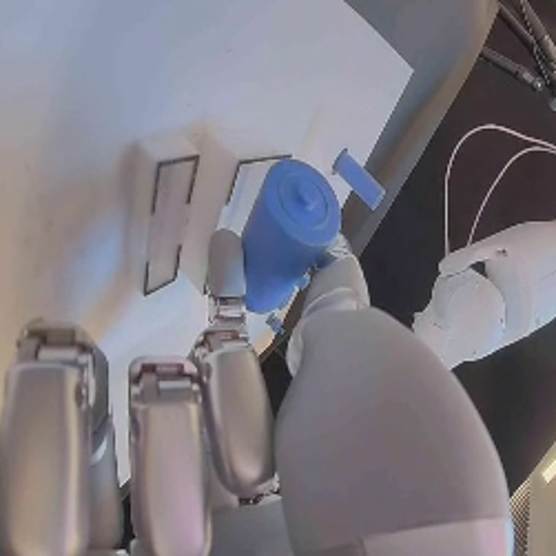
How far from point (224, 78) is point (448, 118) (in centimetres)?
66.8

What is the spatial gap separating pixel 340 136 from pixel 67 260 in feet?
0.63

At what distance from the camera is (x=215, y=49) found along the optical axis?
9.7 centimetres

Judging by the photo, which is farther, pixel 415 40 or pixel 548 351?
pixel 548 351

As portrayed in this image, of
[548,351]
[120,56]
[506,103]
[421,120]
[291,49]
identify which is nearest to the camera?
[120,56]

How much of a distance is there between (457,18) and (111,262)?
0.39m

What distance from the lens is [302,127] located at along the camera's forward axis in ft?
0.56

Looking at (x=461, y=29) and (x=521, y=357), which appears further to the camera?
(x=521, y=357)

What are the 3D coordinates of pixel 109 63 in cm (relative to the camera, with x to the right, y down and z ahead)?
(-4.7, -5.0, 7.1)

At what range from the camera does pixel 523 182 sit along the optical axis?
0.56 meters

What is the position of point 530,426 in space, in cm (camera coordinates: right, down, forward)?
(86.5, 37.8, 75.0)

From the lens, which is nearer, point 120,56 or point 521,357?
point 120,56

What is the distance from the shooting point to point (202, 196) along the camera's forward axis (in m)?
0.12

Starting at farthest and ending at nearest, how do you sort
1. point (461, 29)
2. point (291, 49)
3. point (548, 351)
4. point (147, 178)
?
point (548, 351)
point (461, 29)
point (291, 49)
point (147, 178)

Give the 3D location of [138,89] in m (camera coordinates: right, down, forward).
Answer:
(-0.043, -0.048, 0.084)

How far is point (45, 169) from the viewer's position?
0.07 m

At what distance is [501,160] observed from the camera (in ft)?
1.84

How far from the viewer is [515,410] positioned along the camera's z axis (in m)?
0.76

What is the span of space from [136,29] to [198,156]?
0.04 metres

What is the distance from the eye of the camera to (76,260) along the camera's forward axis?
98 mm

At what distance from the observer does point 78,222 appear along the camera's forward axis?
0.09 metres

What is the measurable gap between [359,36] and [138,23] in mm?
137

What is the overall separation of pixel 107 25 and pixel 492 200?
77.2 centimetres
